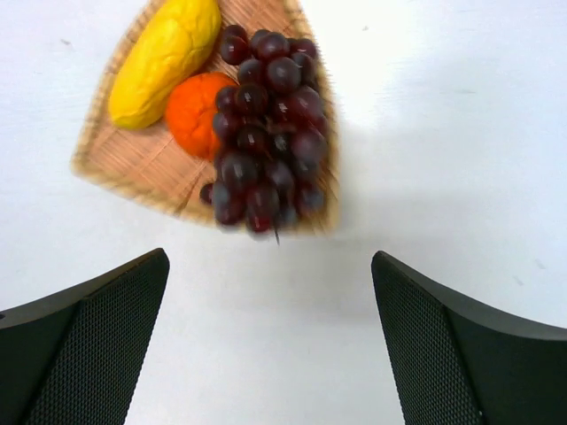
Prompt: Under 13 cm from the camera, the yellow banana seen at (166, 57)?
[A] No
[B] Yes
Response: A

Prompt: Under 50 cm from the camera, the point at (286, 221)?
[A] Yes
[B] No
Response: A

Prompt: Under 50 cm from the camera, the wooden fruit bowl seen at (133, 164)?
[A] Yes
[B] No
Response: A

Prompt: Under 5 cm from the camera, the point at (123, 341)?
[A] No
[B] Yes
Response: A

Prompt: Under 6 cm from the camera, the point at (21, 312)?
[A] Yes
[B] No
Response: B

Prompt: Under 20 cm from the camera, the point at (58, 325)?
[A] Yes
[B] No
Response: A

